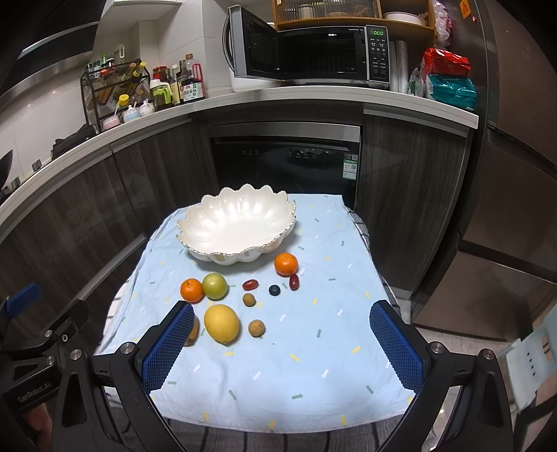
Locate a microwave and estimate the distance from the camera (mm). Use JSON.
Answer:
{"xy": [310, 56], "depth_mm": 602}

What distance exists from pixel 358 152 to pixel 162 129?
0.66 metres

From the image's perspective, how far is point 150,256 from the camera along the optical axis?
18.55 inches

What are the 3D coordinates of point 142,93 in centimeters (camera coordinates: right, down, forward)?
(-66.2, -69.8, 68.4)

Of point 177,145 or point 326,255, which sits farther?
point 177,145

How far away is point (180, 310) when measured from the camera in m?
0.09

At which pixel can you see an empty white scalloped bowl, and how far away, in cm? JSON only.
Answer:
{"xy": [237, 223], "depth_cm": 56.1}

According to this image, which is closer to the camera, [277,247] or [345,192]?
[277,247]

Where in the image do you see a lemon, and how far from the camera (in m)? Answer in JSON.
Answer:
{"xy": [222, 323], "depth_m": 0.289}

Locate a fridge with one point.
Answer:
(515,139)

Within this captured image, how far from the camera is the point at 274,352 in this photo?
288mm

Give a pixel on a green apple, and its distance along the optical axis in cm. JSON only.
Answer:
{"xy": [215, 286], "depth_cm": 36.3}

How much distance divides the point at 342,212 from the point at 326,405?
45.5 centimetres

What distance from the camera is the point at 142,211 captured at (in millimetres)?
635

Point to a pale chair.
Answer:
[533,362]

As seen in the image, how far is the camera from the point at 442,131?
0.40 m

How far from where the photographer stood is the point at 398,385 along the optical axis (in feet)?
0.71

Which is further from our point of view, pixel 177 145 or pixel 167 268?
pixel 177 145

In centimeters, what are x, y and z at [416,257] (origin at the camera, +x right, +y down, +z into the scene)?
(49.5, 6.6, 67.7)

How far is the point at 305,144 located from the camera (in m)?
0.63

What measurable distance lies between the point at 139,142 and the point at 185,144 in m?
0.21

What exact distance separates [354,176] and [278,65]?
52.5 centimetres

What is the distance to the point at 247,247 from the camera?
48.3 cm
